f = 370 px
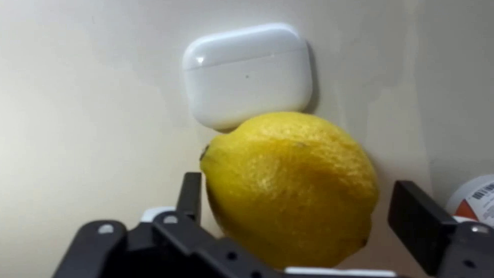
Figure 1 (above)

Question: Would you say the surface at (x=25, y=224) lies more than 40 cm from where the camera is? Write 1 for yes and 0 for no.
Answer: 0

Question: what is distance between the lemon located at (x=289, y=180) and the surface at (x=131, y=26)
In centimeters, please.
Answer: 11.3

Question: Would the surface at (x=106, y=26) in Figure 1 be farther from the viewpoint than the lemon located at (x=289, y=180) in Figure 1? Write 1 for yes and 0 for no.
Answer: 1

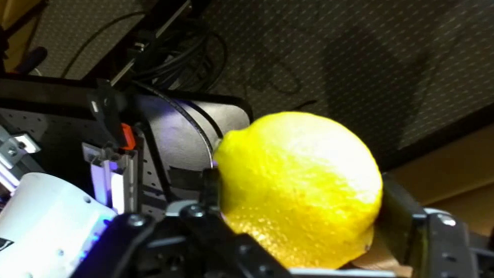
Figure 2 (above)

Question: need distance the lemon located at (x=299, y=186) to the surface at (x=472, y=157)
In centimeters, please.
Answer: 119.5

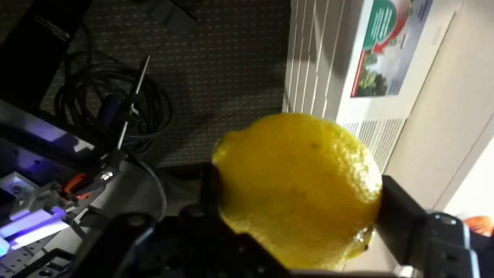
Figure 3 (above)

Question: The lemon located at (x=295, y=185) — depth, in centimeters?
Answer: 13.6

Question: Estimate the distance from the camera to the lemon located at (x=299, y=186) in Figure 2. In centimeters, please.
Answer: 14.4

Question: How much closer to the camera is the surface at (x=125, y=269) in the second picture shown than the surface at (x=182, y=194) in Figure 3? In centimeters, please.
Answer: 43.0

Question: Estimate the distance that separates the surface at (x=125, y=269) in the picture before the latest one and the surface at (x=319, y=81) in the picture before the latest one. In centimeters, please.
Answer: 124.6

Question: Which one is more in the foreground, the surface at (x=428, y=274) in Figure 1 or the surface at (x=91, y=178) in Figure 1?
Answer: surface at (x=428, y=274) in Figure 1

